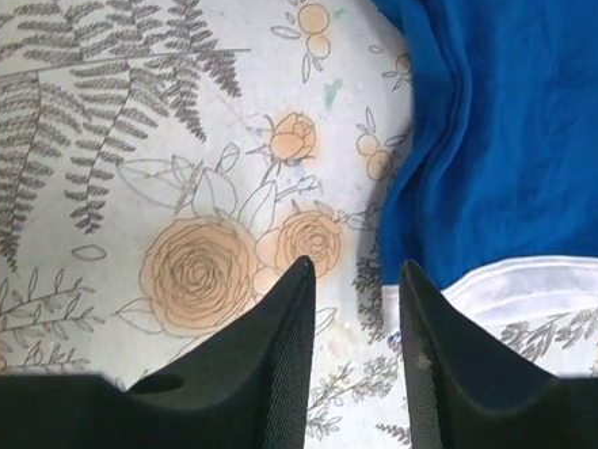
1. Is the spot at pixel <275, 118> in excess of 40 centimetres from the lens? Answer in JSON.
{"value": false}
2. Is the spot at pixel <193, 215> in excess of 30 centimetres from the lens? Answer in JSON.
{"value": false}
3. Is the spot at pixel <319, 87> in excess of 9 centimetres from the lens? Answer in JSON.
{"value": true}
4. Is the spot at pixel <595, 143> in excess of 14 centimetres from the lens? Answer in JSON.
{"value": true}
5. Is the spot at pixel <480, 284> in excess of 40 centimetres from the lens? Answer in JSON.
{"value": false}
